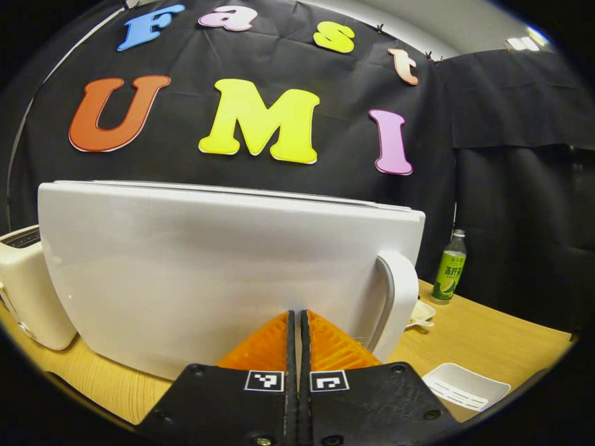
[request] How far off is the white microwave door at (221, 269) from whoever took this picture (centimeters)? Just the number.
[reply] 12
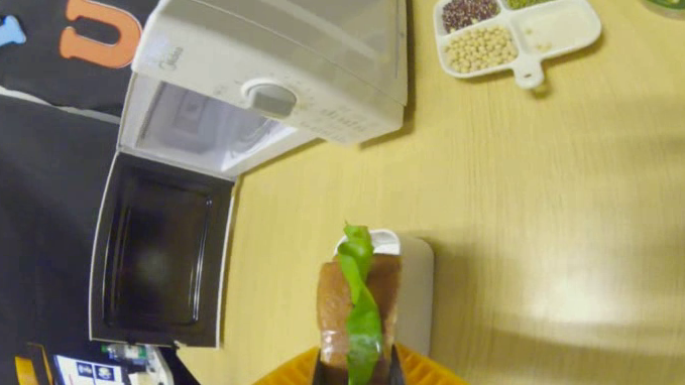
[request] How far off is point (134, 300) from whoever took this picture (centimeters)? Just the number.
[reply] 44
